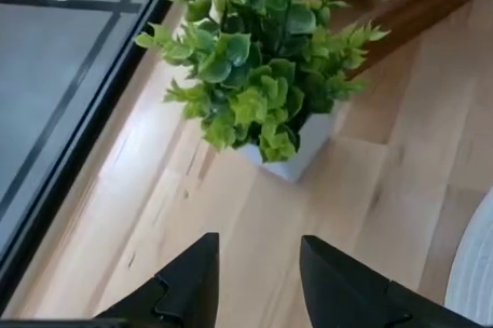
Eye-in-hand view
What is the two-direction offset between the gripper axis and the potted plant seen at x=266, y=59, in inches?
0.2 inches right, then 2.3 inches up

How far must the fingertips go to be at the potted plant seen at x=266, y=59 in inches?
4.4 inches

